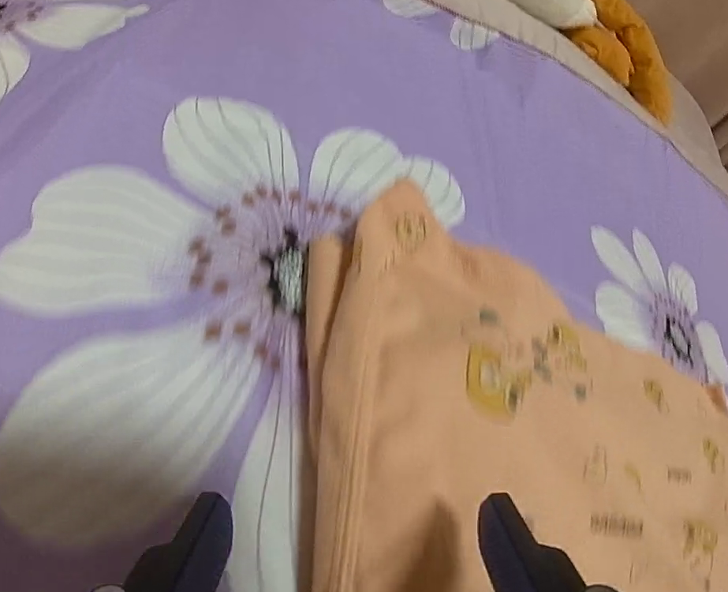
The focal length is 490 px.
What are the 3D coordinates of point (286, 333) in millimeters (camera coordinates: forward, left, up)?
(172, 28, -13)

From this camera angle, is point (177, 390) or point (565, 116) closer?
point (177, 390)

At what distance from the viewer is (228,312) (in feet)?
0.544

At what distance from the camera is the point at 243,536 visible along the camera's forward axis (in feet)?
0.408

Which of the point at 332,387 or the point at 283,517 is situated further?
the point at 332,387

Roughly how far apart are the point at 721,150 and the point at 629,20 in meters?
0.958

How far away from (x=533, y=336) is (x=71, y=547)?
196 mm

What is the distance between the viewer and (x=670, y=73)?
3.467 feet

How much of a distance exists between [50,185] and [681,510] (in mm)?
347

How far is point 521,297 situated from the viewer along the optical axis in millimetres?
220

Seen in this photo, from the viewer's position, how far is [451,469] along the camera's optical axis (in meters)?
0.144

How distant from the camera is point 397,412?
0.489 feet

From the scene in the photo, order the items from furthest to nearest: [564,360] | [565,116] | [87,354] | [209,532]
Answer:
[565,116]
[564,360]
[87,354]
[209,532]

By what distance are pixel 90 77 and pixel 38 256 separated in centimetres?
12.0

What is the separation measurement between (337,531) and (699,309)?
0.471 meters

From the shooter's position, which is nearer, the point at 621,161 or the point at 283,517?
the point at 283,517

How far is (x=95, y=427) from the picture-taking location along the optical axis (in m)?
0.122

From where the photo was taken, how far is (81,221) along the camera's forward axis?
158 mm

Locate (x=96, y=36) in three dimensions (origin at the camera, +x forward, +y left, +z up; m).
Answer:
(0.224, 0.153, 0.160)

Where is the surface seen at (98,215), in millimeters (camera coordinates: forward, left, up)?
(163, 99, 34)

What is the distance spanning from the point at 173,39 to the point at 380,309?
0.722 ft

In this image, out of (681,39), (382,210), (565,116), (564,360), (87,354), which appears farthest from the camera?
(681,39)

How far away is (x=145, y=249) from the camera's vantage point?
0.164m
